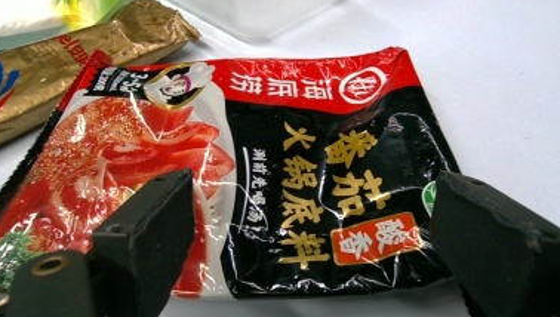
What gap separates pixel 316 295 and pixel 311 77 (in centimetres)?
12.6

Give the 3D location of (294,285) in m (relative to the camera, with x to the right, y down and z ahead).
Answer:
(0.005, 0.045, 0.113)

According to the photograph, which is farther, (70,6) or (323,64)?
(70,6)

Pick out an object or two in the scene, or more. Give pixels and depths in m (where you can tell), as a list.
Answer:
- clear plastic container [255,3]
- gold packet [49,55]: 0.216 m

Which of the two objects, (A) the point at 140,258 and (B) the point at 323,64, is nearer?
(A) the point at 140,258

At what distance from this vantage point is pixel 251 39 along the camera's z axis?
10.60 inches

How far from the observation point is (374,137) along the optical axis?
152 millimetres

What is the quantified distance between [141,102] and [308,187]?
0.101 meters

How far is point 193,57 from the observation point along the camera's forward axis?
26.2cm

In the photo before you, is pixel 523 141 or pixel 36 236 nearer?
pixel 36 236

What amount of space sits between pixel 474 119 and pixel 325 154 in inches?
4.18

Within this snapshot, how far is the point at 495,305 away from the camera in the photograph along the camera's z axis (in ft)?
0.230

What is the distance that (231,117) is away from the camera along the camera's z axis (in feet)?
0.529

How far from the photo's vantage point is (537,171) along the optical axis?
16.9cm

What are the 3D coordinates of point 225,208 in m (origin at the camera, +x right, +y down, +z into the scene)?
(-0.022, 0.020, 0.132)

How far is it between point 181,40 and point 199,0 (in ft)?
0.184

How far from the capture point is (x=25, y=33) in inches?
10.63

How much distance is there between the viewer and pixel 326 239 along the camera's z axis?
0.128 metres
